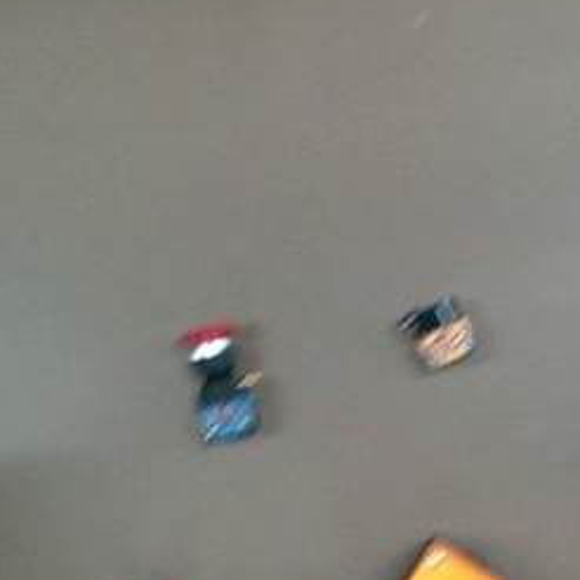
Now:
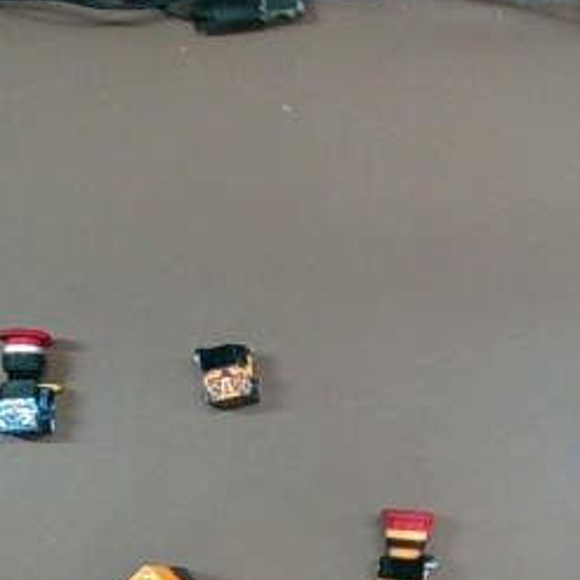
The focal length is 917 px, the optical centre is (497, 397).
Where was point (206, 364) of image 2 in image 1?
[417, 329]
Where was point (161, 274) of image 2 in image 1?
[331, 236]
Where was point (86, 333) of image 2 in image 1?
[266, 315]
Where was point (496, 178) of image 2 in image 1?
out of view
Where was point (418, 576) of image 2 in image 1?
out of view
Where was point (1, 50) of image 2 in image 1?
out of view
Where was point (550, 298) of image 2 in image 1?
out of view
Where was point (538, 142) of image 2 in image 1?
out of view
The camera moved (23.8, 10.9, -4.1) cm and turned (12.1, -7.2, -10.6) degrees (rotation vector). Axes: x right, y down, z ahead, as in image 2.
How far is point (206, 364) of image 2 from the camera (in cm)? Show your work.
In image 1: (417, 329)
Lens distortion: small
Corrected for the turn = (417, 329) rotated by (-12.1, 7.2, 10.6) degrees = (528, 520)
Disparity in x = 528 − 206 = 322 px
Pixels from centre = 528 − 497 = 31 px
Depth = (focal length × move right − pixels from centre × move ahead) / disparity = (917 × 23.8 − 31 × (-4.1)) / 322 = (21824.6 − (-127.1)) / 322 = 21951.7 / 322 = 68.2 cm
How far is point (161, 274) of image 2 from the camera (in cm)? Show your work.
In image 1: (331, 236)
Lens distortion: small
Corrected for the turn = (331, 236) rotated by (-12.1, 7.2, 10.6) degrees = (463, 415)
Disparity in x = 463 − 161 = 302 px
Pixels from centre = 463 − 497 = -34 px
Depth = (focal length × move right − pixels from centre × move ahead) / disparity = (917 × 23.8 − (-34) × (-4.1)) / 302 = (21824.6 − 139.4) / 302 = 21685.2 / 302 = 71.8 cm
